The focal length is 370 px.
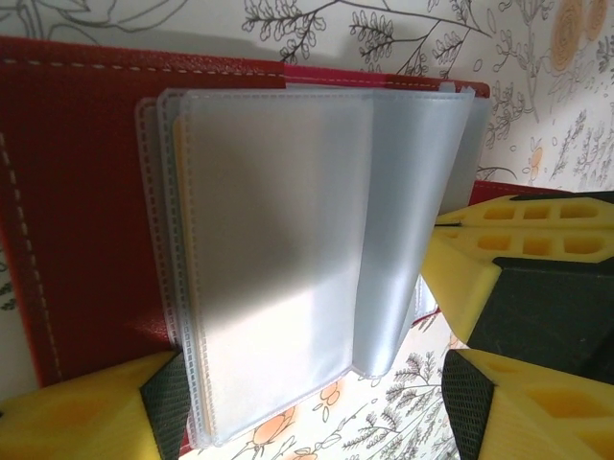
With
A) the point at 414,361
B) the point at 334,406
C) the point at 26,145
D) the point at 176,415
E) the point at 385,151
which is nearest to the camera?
the point at 26,145

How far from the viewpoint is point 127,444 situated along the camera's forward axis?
0.064 metres

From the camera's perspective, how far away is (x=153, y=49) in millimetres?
75

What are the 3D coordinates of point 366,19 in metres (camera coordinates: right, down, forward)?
(0.016, -0.061, 0.108)

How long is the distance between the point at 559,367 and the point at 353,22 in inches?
4.70

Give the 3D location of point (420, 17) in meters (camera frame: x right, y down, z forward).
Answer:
(0.036, -0.070, 0.121)

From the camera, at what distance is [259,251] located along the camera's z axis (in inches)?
3.62

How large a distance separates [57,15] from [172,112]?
2.4cm

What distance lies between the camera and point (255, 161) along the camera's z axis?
0.083 m

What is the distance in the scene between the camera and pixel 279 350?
0.355 ft

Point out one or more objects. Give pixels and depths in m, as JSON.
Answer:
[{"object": "card holder", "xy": [77, 191], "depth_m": 0.068}]

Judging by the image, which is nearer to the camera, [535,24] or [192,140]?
[192,140]

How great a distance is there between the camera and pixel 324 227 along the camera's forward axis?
10.5 cm

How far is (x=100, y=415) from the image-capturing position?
0.062 meters

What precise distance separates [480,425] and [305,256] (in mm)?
56

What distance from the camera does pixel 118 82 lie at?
67 millimetres

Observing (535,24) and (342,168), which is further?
(535,24)
